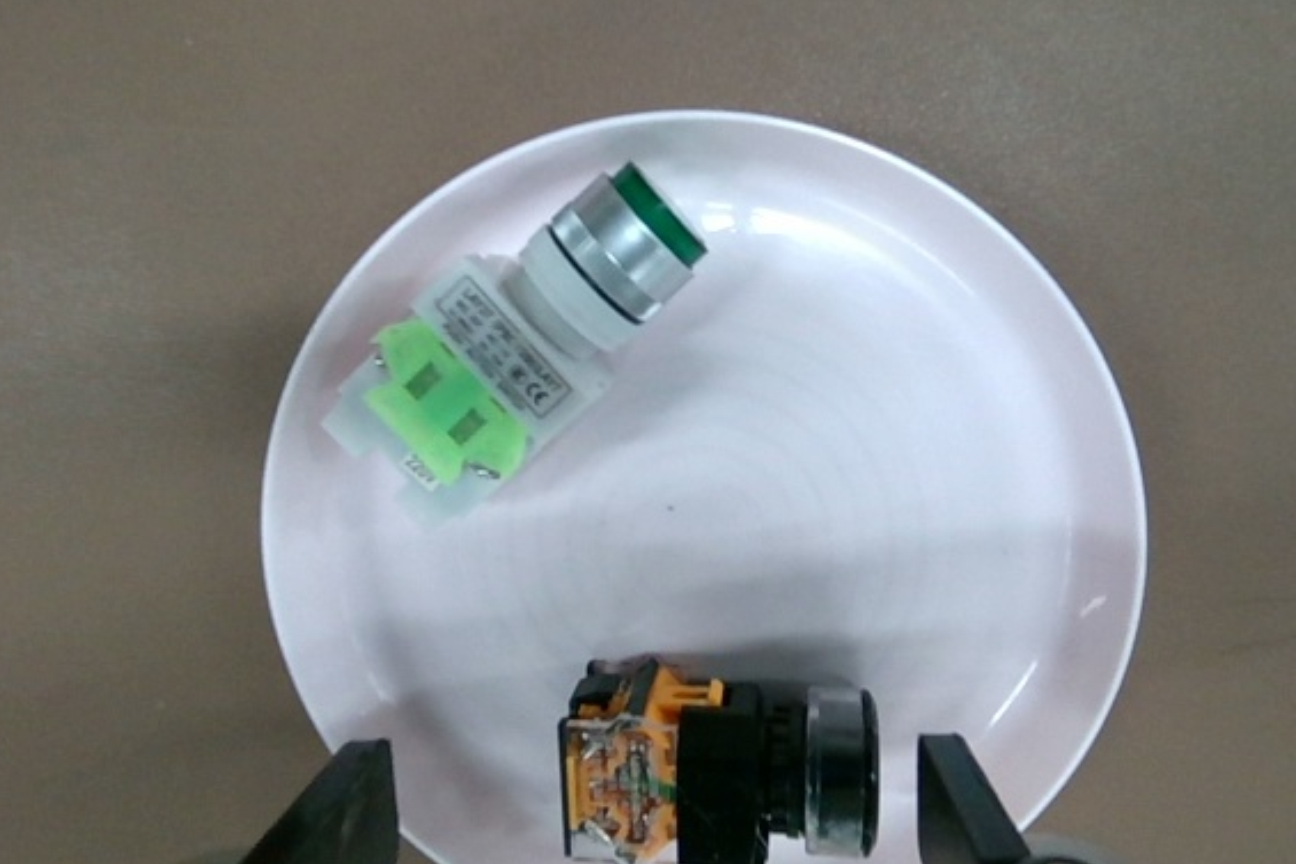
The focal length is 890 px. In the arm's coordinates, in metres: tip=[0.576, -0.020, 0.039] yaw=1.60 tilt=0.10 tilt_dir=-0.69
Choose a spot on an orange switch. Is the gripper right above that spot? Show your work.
Orange switch: pixel (709, 766)
Going straight down, the gripper lands at: (678, 647)
Offset right in the picture ~ 0.009 m
Offset up in the picture ~ -0.014 m
Picture right, in the arm's axes = (cos(yaw), sin(yaw)) = (cos(1.60), sin(1.60)) = (-0.029, 1.000)
Picture up, in the arm's axes = (-sin(yaw), cos(yaw)) = (-1.000, -0.029)
Move = offset right * picture right + offset up * picture up = 0.009 * (-0.029, 1.000) + (-0.014) * (-1.000, -0.029) = (0.014, 0.009) m
New position = tip + move = (0.576, -0.020) + (0.014, 0.009) = (0.590, -0.011) m
Length of the move = sqrt(0.014**2 + 0.009**2) = 0.017 m
Lined up (within 0.02 m)? 0.017 < 0.02, so yes
